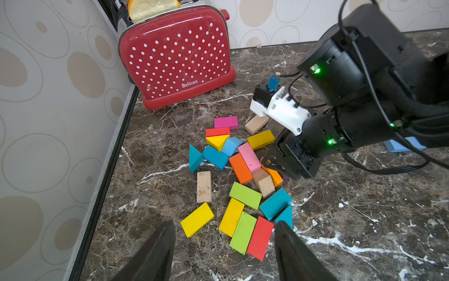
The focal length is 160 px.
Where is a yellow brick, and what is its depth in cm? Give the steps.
Pixel: (195, 220)
Endpoints: (191, 213), (202, 226)
Size in the image = √((202 − 191)² + (226 − 213)²) = 17 px
Physical size ≈ 3.2 cm
Depth = focal length × physical size ÷ size in the image = 160 × 3.2 ÷ 17 = 30.1 cm
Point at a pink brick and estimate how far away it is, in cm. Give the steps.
Pixel: (247, 152)
Endpoints: (242, 144), (256, 169)
Size in the image = √((256 − 242)² + (169 − 144)²) = 29 px
Physical size ≈ 6.1 cm
Depth = focal length × physical size ÷ size in the image = 160 × 6.1 ÷ 29 = 33.7 cm
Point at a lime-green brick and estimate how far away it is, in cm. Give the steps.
Pixel: (240, 239)
Endpoints: (235, 230), (251, 236)
Size in the image = √((251 − 235)² + (236 − 230)²) = 17 px
Physical size ≈ 3.0 cm
Depth = focal length × physical size ÷ size in the image = 160 × 3.0 ÷ 17 = 28.2 cm
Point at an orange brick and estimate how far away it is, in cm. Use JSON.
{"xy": [244, 175], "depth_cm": 33.3}
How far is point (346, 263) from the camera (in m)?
0.262
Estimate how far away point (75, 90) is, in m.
0.378
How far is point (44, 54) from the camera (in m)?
0.318
